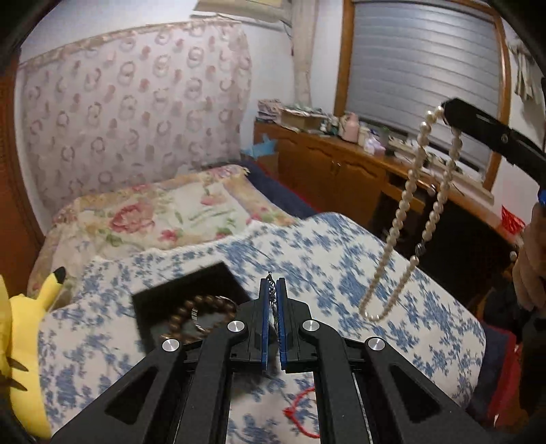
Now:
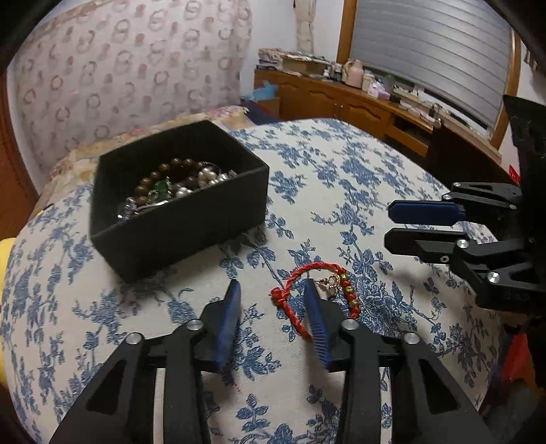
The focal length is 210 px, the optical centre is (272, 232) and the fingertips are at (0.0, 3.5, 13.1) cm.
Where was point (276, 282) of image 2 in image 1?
[287, 402]
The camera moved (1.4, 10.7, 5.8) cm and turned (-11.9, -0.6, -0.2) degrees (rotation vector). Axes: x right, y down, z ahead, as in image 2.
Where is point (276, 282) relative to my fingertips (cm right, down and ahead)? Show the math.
In image 1: (287, 402)
Lens distortion: too large to triangulate
Depth by eye ≈ 14.6 cm
Right of the camera = (x - centre x) · depth / focal length = (276 - 272) · 14.6 / 210 = 0.3 cm
Down from the camera = (y - centre y) · depth / focal length = (282 - 232) · 14.6 / 210 = 3.5 cm
From the fingertips = (right, down, depth) - fingertips = (0.3, 3.5, 14.6) - (0.0, 3.5, 13.1) = (0.3, 0.0, 1.5) cm
Is that point where the fingertips would close? maybe
